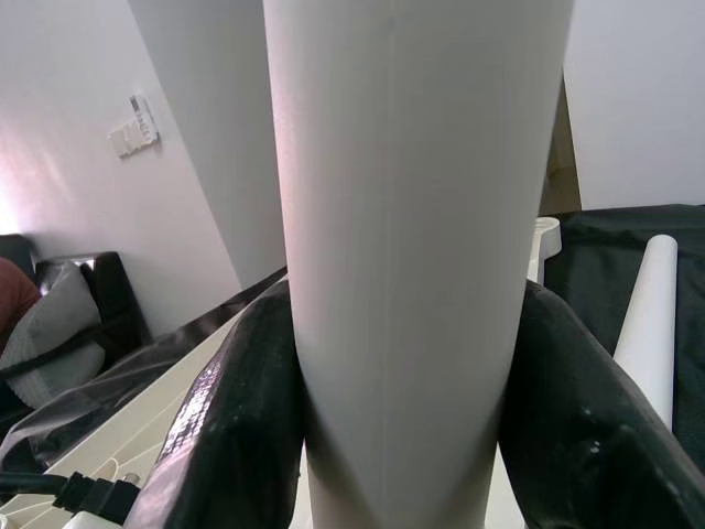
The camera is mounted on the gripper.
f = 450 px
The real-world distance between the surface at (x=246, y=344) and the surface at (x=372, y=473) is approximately 27 millimetres.
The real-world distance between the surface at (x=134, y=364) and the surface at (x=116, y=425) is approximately 246 millimetres.
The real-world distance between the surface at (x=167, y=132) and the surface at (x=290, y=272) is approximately 1230 millimetres.
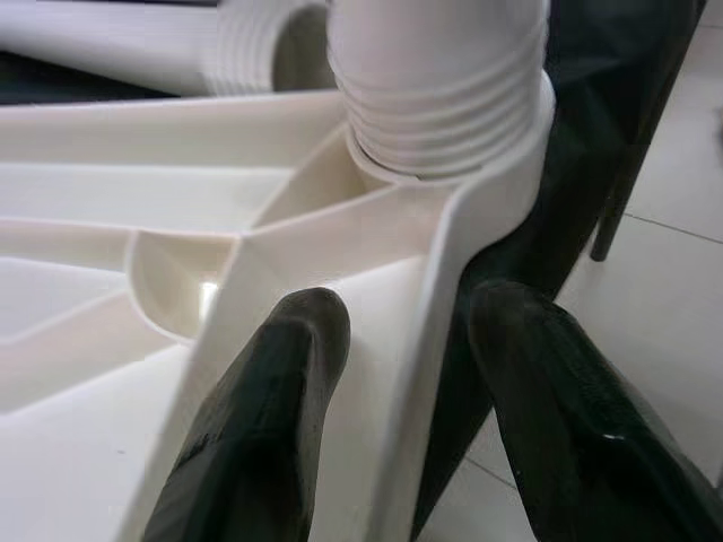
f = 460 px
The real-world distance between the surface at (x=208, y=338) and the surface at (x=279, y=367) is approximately 53 millimetres.
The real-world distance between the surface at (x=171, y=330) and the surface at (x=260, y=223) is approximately 39 millimetres.
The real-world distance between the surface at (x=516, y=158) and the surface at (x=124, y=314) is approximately 113 millimetres.
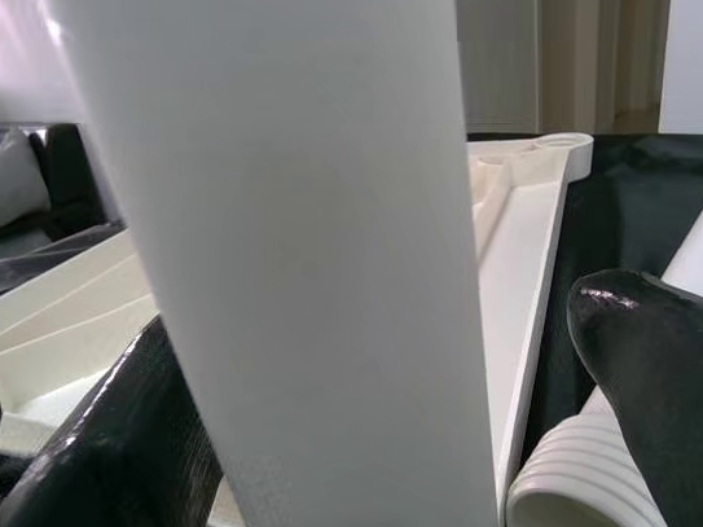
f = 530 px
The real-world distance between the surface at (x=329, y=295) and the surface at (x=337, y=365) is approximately 8 millimetres.
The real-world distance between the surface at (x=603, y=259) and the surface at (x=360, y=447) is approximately 314 millimetres.
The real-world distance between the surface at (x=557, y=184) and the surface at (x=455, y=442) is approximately 445 millimetres.
